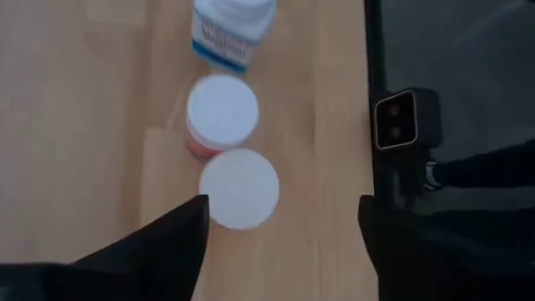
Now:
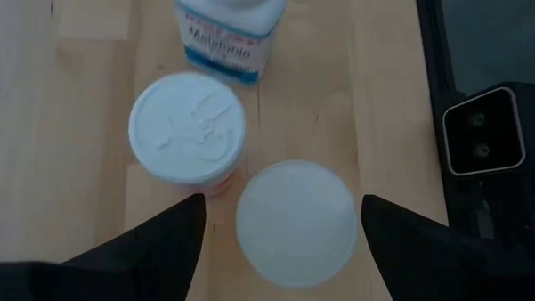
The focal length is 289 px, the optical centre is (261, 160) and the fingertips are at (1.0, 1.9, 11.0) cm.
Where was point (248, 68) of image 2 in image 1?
[241, 62]
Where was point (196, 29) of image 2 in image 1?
[207, 31]
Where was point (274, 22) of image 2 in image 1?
[265, 33]
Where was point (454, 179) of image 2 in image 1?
[378, 152]
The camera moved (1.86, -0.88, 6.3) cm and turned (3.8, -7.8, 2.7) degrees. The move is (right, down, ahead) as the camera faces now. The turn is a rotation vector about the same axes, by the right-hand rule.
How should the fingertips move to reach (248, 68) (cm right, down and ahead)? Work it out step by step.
Match in image 1: (241, 62)
Lens distortion: small
With the camera's turn undone = (241, 62) rotated by (-3.8, 7.8, -2.7) degrees = (276, 83)
Parallax in x = 276 - 248 = 28 px
Pixels from centre = 276 - 261 = 15 px
Depth = (focal length · move right - pixels from centre · move ahead) / parallax = (289 · 1.86 - 15 · 6.3) / 28 = (537.54 - 94.5) / 28 = 443.04 / 28 = 15.8 cm
Right of the camera = (x - centre x) · depth / focal length = (248 - 261) · 15.8 / 289 = -0.7 cm
Down from the camera = (y - centre y) · depth / focal length = (68 - 160) · 15.8 / 289 = -5.0 cm
From the fingertips = (right, down, depth) - fingertips = (-0.7, -5.0, 15.8) - (1.0, 1.9, 11.0) = (-1.7, -6.9, 4.8) cm
Between the fingers? no
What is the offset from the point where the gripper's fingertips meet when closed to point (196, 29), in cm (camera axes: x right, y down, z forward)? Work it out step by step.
Match in image 1: (207, 31)
Lens distortion: small
With the camera's turn undone = (207, 31) rotated by (-3.8, 7.8, -2.7) degrees = (243, 57)
Parallax in x = 243 - 196 = 47 px
Pixels from centre = 243 - 261 = -18 px
Depth = (focal length · move right - pixels from centre · move ahead) / parallax = (289 · 1.86 - (-18) · 6.3) / 47 = (537.54 - (-113.4)) / 47 = 650.94 / 47 = 13.8 cm
Right of the camera = (x - centre x) · depth / focal length = (196 - 261) · 13.8 / 289 = -3.1 cm
Down from the camera = (y - centre y) · depth / focal length = (29 - 160) · 13.8 / 289 = -6.3 cm
From the fingertips = (right, down, depth) - fingertips = (-3.1, -6.3, 13.8) - (1.0, 1.9, 11.0) = (-4.1, -8.2, 2.8) cm
Between the fingers? no
